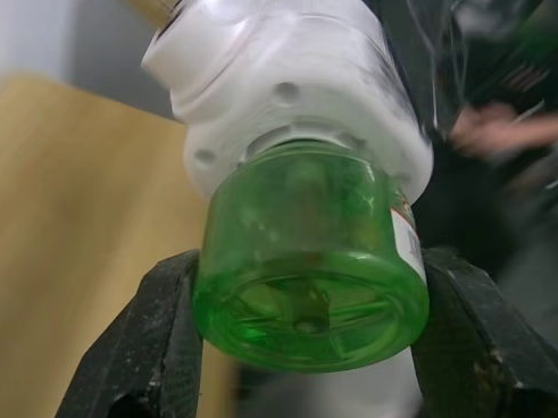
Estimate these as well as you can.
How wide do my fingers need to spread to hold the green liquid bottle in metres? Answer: 0.038
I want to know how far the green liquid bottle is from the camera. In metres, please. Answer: 0.072
